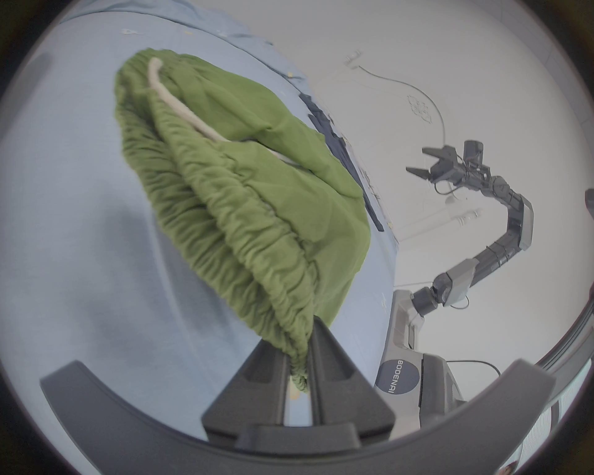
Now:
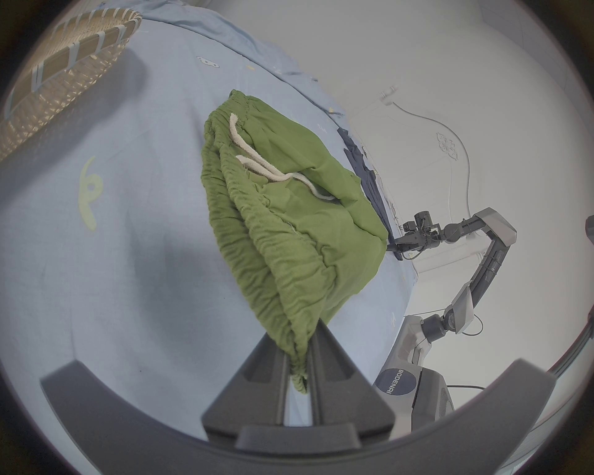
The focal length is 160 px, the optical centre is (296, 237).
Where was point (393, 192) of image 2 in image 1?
[366, 160]
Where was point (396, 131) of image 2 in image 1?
[364, 96]
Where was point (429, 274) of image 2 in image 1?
[410, 242]
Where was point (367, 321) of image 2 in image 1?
[357, 320]
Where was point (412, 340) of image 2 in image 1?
[404, 318]
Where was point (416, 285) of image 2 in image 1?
[398, 255]
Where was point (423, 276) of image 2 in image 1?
[405, 244]
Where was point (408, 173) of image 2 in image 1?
[380, 138]
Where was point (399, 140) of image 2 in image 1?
[368, 105]
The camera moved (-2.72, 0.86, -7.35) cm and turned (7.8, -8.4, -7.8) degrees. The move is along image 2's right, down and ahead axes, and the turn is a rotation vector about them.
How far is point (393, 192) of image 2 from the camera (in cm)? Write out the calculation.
In image 1: (366, 160)
Lens distortion: too large to triangulate
Depth by eye: about 96.4 cm
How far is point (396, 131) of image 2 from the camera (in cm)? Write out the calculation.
In image 1: (364, 96)
Lens distortion: too large to triangulate
Depth by eye: about 92.5 cm
